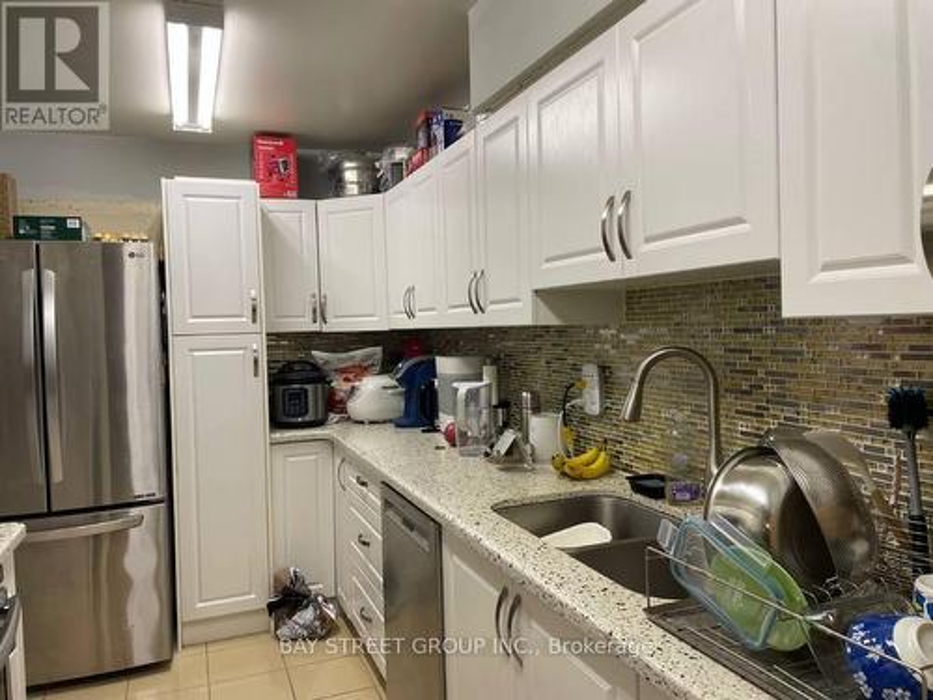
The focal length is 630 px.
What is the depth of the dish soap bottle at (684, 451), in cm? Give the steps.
Edge pixels: (681, 412), (677, 504)
Real span ≈ 25.9 cm
Span in pixels = √((681 − 677)² + (504 − 412)²) = 92 px
Distance = focal length × real span / span in pixels = 630 × 25.9 / 92 = 177.4 cm
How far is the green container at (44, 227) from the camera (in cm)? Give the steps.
Edge pixels: (13, 227), (84, 229)
Real span ≈ 29.6 cm
Span in pixels = √((84 − 13)² + (229 − 227)²) = 71 px
Distance = focal length × real span / span in pixels = 630 × 29.6 / 71 = 262.6 cm
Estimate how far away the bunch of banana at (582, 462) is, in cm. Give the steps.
Edge pixels: (554, 470), (611, 457)
Real span ≈ 18.3 cm
Span in pixels = √((611 − 554)² + (470 − 457)²) = 58 px
Distance = focal length × real span / span in pixels = 630 × 18.3 / 58 = 198.8 cm
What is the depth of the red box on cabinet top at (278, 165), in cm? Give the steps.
Edge pixels: (275, 132), (275, 198)
Real span ≈ 34.8 cm
Span in pixels = 198 − 132 = 66 px
Distance = focal length × real span / span in pixels = 630 × 34.8 / 66 = 332.2 cm
